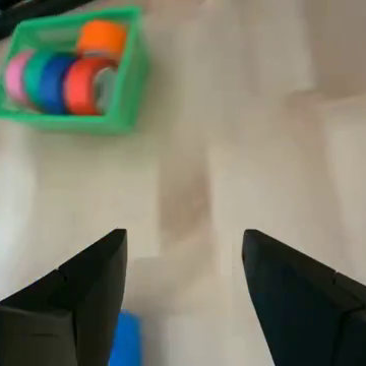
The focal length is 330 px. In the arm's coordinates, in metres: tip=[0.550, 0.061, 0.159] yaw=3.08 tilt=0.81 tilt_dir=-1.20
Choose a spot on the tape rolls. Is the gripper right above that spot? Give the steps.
Tape rolls: at (61, 79)
Spot straight below the gripper: (253, 282)
Gap right in the picture: about -0.137 m
Gap up in the picture: about 0.172 m
Picture right, in the arm's axes = (cos(yaw), sin(yaw)) = (cos(3.08), sin(3.08)) = (-0.998, 0.062)
Picture up, in the arm's axes = (-sin(yaw), cos(yaw)) = (-0.062, -0.998)
Move = gap right * picture right + gap up * picture up = -0.137 * (-0.998, 0.062) + 0.172 * (-0.062, -0.998) = (0.126, -0.180) m
Goal = tip + move = (0.550, 0.061) + (0.126, -0.180) = (0.676, -0.119) m
Distance to move = sqrt(0.126^2 + (-0.180)^2) = 0.220 m
Lined up (within 0.02 m)? 0.220 >= 0.02, so no
